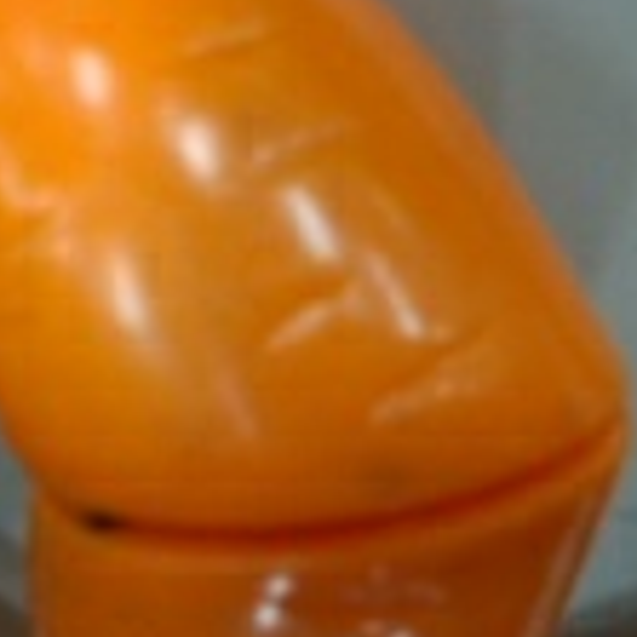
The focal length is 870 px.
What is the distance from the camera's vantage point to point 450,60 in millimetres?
64

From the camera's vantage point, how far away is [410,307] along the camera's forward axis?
0.129 feet

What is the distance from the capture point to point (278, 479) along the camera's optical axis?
0.125 feet

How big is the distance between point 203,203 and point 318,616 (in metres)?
0.020

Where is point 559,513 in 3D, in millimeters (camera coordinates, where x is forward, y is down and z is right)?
(42, 10, 12)

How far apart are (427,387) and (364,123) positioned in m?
0.013

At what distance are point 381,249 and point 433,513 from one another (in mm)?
12

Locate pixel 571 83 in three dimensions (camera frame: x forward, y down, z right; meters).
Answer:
(0.065, -0.017, 0.019)

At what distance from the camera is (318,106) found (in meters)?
0.041

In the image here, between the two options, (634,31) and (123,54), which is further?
(634,31)

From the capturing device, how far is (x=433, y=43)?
0.064 metres

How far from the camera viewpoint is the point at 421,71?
46 millimetres

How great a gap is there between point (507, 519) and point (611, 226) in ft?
0.115

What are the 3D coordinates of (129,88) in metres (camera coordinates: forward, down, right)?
(0.040, -0.010, -0.009)

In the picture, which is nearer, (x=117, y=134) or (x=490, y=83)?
(x=117, y=134)

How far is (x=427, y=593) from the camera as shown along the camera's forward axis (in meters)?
0.040

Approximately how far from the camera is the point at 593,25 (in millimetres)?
63

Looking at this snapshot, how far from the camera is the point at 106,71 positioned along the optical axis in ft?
0.134

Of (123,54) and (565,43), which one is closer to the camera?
(123,54)
